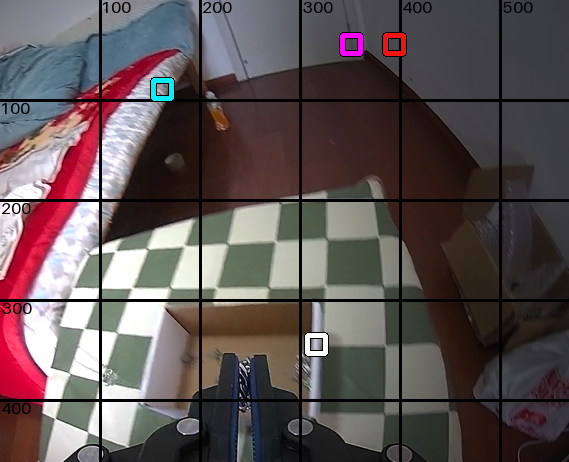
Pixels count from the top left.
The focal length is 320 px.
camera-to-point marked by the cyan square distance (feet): 4
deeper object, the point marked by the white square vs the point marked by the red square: point marked by the red square
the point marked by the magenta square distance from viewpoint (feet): 6
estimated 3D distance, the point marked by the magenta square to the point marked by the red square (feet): 2
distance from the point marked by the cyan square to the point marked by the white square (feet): 4
